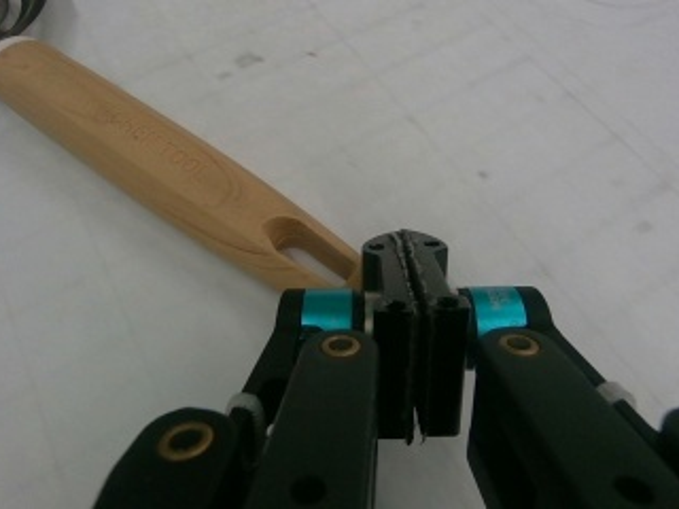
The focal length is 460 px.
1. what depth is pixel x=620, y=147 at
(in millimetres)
130 millimetres
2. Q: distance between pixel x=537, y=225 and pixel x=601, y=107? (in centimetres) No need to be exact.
5 centimetres
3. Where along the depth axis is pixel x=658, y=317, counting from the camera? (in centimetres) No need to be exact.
11 centimetres
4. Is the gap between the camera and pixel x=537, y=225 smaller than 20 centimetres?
yep
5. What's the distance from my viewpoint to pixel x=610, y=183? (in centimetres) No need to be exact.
12 centimetres
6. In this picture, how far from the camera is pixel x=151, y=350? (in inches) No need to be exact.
4 inches
